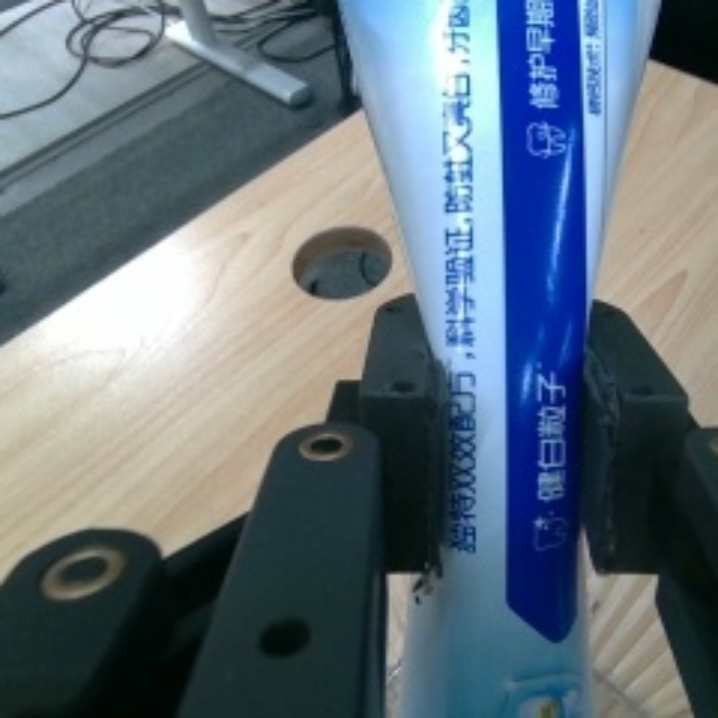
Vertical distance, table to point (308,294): 0 millimeters.
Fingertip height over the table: 137 millimeters.
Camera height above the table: 230 millimeters.
